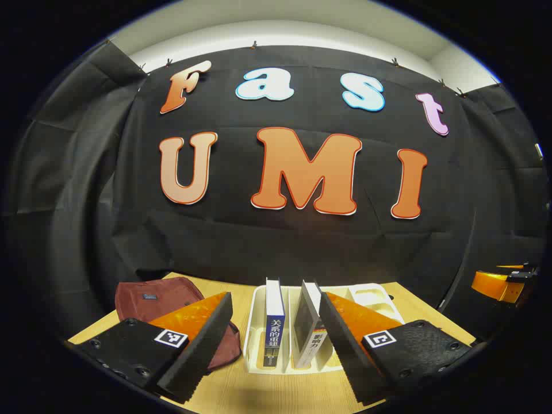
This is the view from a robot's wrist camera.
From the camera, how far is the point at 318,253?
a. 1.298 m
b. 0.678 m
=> b
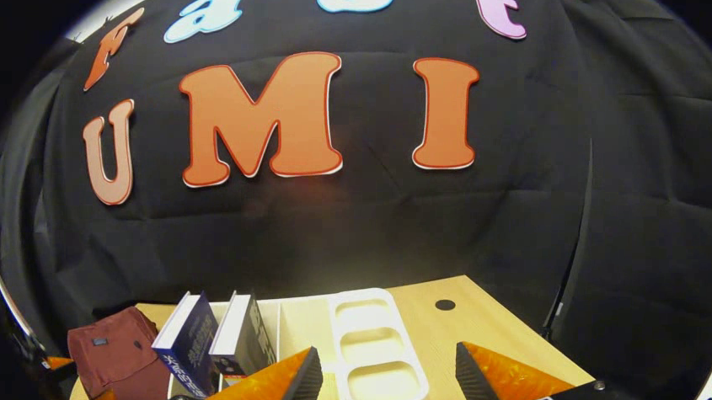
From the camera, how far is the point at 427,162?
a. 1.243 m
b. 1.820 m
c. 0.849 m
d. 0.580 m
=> d
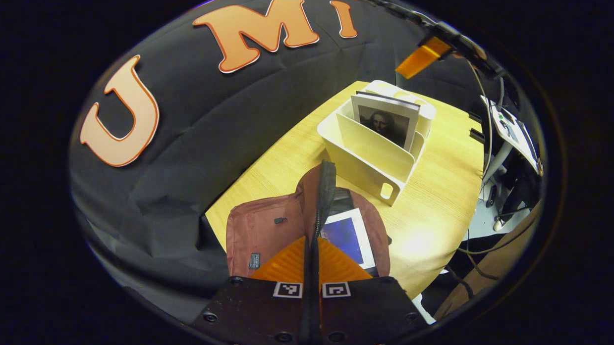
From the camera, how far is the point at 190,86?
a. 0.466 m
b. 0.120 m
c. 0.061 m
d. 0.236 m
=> d
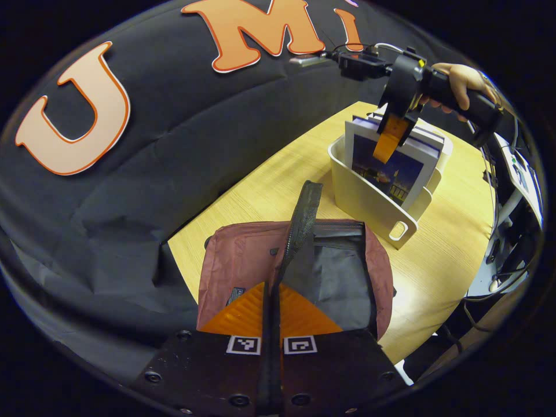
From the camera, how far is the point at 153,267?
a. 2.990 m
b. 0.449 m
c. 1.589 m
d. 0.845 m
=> b
